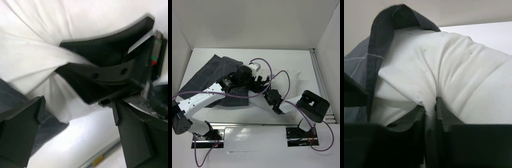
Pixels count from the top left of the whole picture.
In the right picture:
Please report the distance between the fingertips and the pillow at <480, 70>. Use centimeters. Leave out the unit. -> 6.3
